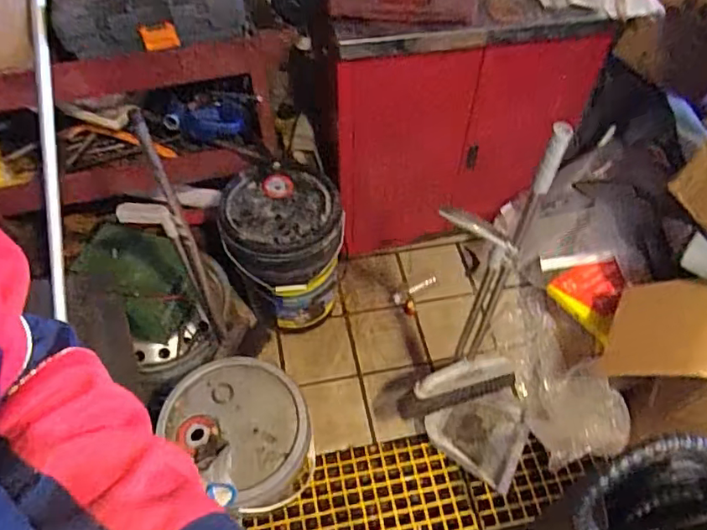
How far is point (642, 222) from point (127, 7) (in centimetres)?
144.3

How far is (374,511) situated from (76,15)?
4.375 feet

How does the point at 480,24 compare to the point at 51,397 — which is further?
the point at 480,24

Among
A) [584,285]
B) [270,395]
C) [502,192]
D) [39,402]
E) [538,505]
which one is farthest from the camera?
[502,192]

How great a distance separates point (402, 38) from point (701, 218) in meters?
0.743

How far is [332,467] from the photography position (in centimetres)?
149.8

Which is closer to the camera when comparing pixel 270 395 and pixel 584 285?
pixel 270 395

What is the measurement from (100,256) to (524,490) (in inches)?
52.01

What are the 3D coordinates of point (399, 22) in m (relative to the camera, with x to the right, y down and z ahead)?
(0.107, -0.549, 1.310)

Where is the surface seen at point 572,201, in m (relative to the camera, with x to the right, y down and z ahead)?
(0.657, -0.189, 1.677)

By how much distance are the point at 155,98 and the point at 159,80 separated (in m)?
0.071

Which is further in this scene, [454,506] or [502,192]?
[502,192]

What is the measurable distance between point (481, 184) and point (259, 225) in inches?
27.17

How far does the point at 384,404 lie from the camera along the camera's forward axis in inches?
61.54

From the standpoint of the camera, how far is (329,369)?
1680mm

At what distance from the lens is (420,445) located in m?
1.517

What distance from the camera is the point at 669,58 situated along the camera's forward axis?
5.430 ft

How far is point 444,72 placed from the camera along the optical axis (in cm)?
139.1

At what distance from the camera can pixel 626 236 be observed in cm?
166.9

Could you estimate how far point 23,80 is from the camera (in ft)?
4.122

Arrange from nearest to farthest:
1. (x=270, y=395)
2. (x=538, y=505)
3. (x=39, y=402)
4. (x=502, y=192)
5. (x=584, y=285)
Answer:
1. (x=39, y=402)
2. (x=270, y=395)
3. (x=538, y=505)
4. (x=584, y=285)
5. (x=502, y=192)

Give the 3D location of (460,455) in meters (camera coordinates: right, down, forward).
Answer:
(0.291, 0.516, 1.491)

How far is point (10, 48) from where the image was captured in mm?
1222
